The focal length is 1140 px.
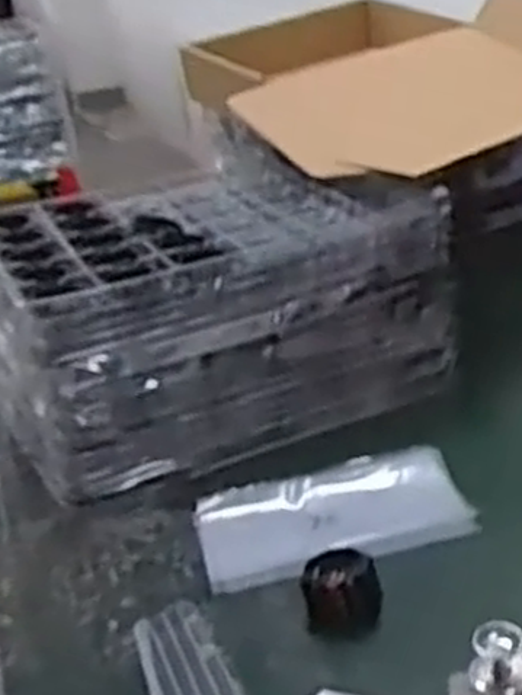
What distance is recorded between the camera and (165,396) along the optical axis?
1060 millimetres

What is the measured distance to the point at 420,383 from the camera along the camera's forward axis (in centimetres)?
119.9

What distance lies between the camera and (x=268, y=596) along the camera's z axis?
0.902 metres

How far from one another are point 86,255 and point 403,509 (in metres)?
0.392

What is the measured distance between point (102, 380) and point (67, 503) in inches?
5.40

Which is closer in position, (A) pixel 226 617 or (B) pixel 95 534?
(A) pixel 226 617

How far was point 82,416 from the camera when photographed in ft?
3.440

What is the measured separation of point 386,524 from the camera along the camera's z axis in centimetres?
98.1

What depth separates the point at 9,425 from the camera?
1.269 meters

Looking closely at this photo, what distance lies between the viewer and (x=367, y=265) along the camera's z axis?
1142 millimetres

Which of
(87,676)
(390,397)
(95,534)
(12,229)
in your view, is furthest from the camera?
(12,229)

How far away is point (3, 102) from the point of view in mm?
2721

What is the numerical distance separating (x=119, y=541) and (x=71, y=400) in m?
0.134

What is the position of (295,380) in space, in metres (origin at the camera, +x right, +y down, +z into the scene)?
(0.035, 0.032, 1.128)

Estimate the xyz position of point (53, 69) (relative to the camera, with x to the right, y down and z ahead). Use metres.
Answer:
(-0.510, -0.687, 2.849)

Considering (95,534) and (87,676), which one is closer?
(87,676)

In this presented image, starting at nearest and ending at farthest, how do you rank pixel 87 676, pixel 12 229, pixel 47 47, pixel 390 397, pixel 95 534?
pixel 87 676
pixel 95 534
pixel 390 397
pixel 12 229
pixel 47 47

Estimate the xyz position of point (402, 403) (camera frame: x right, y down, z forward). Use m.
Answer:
(0.148, 0.059, 1.192)

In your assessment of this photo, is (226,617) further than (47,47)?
No

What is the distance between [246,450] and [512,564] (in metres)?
0.308

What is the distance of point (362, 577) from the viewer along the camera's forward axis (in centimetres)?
85.7

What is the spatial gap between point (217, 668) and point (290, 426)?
368mm

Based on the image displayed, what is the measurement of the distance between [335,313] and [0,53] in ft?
6.038
